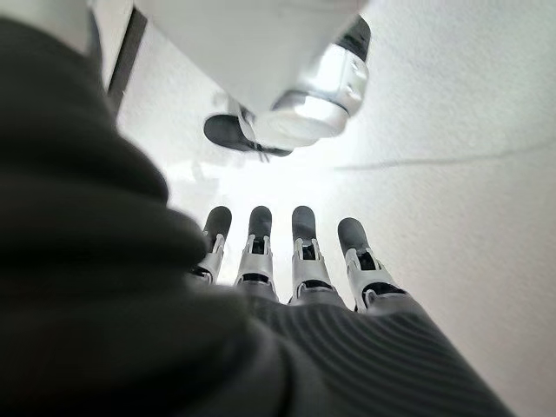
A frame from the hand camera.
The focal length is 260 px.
the spot at (377, 14)–the pale floor @ (451, 131) distance:
0.284 meters
the spot at (192, 75) to the spot at (478, 144) dist:
0.618 meters
the spot at (422, 259) distance to camera:
0.583 meters
the spot at (422, 259)–the spot at (430, 229) distance:
0.069 meters
Distance (the spot at (229, 195), the spot at (460, 325)):
0.621 meters
sensor-to-pale floor @ (451, 131) distance:
0.545 meters
the spot at (478, 144) camera depth:
0.547 meters
